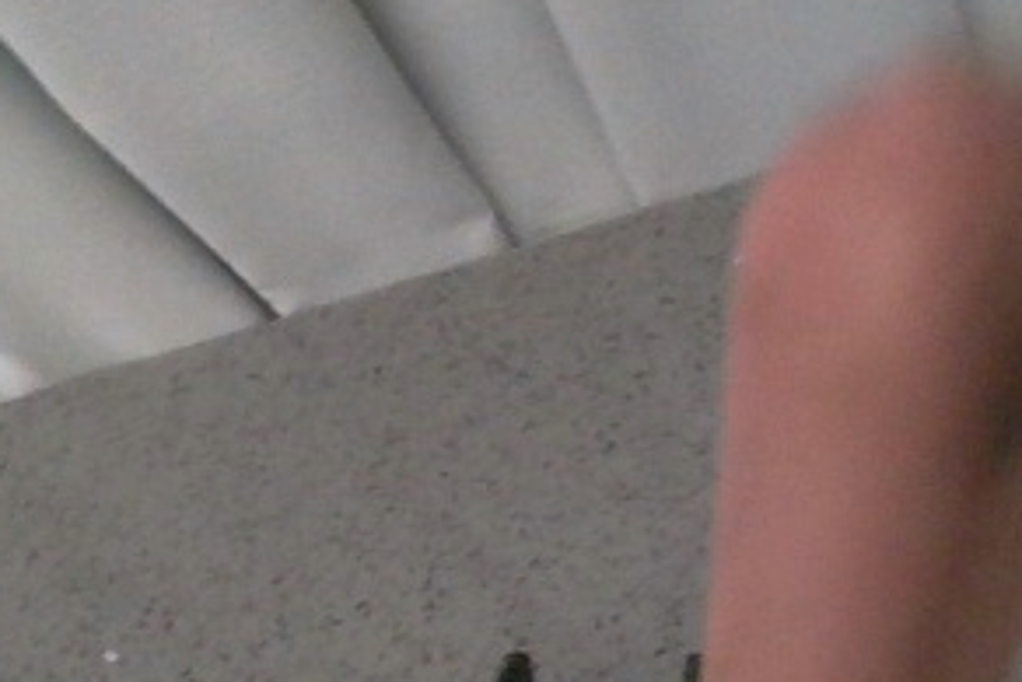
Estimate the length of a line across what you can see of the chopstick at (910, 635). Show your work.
True size: about 1.0 cm
Edge pixels: (709, 616), (1019, 646)
Size in pixels = sqrt((1019 - 709)^2 + (646 - 616)^2) = 311 px
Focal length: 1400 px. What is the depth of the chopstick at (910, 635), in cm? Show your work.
Depth = focal length * true size / size in pixels = 1400 * 1.0 / 311 = 4.5 cm
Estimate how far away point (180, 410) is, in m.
0.448
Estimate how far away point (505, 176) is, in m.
0.418
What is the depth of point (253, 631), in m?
0.392
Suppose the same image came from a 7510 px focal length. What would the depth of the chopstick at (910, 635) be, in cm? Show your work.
Depth = focal length * true size / size in pixels = 7510 * 1.0 / 311 = 24.1 cm
